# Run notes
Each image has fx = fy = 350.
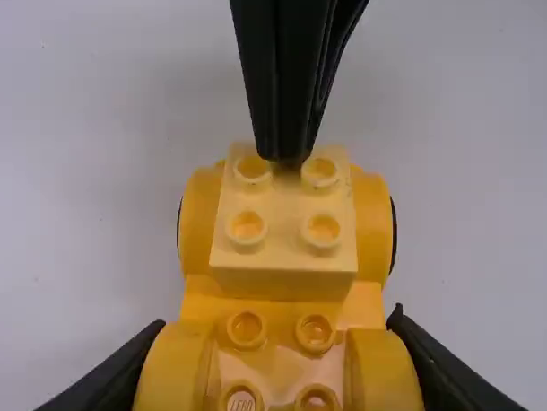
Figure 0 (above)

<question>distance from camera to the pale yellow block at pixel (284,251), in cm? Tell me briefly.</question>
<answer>Looks like 7.5 centimetres.</answer>
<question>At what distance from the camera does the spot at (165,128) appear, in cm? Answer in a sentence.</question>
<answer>It's 15.2 centimetres away.</answer>
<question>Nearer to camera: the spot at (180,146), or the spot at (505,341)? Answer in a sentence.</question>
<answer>That's the spot at (505,341).</answer>
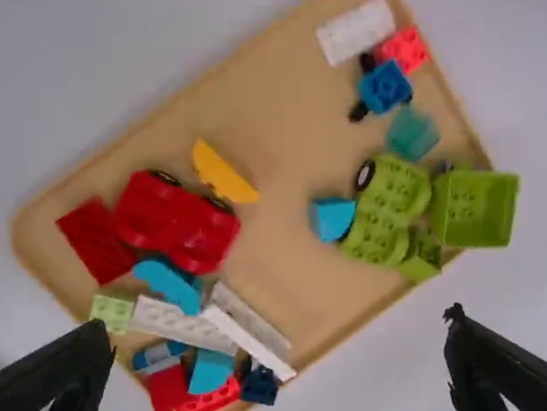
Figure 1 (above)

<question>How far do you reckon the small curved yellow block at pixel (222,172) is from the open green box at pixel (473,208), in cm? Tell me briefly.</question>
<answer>21.9 centimetres</answer>
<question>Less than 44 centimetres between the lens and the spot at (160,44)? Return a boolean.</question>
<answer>True</answer>
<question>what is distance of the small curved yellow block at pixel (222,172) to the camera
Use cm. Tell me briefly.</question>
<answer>Approximately 27.1 centimetres.</answer>
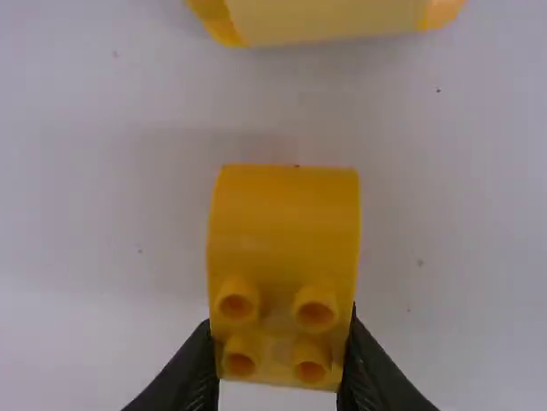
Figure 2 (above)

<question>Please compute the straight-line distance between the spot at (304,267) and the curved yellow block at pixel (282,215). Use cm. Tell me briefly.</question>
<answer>approx 1.2 centimetres</answer>
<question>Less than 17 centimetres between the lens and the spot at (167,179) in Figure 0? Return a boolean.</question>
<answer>True</answer>
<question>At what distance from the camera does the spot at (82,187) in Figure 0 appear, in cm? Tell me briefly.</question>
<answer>Maybe 13.5 centimetres.</answer>
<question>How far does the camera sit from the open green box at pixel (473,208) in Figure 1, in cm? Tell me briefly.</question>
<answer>Approximately 30.4 centimetres.</answer>
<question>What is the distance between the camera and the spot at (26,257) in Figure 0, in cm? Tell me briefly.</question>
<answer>11.8 centimetres.</answer>
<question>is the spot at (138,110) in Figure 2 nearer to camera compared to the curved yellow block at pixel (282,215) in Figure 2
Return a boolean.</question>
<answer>False</answer>
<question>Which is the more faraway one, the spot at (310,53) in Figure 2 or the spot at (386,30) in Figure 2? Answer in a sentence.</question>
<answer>I'd go with the spot at (310,53) in Figure 2.</answer>
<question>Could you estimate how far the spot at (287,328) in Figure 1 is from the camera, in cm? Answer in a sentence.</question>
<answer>I'd estimate 33.2 centimetres.</answer>
